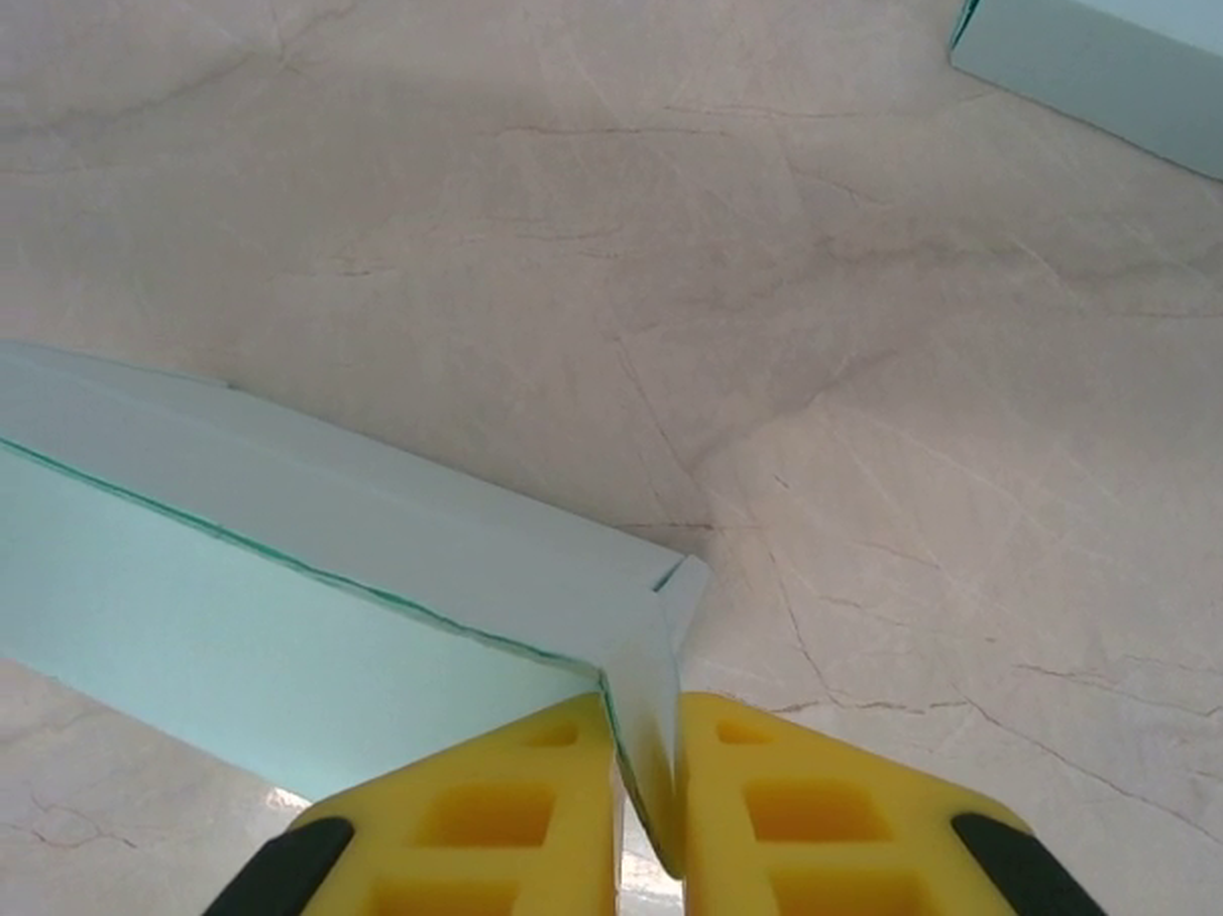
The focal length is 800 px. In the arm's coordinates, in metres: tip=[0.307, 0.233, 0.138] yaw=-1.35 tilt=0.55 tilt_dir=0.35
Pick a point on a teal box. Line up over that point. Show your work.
Teal box: at (1159, 47)
Spot straight below the gripper: (683, 605)
Offset right in the image ≈ 0.111 m
Offset up in the image ≈ 0.128 m
Image right, in the arm's axes = (cos(yaw), sin(yaw)) = (cos(-1.35), sin(-1.35)) = (0.219, -0.976)
Image up, in the arm's axes = (-sin(yaw), cos(yaw)) = (0.976, 0.219)
Move = offset right * image right + offset up * image up = 0.111 * (0.219, -0.976) + 0.128 * (0.976, 0.219) = (0.149, -0.080) m
Goal = tip + move = (0.307, 0.233) + (0.149, -0.080) = (0.456, 0.153) m
Distance to move = sqrt(0.149^2 + (-0.080)^2) = 0.169 m
Lined up before the move (within 0.02 m)? 0.169 >= 0.02, so no
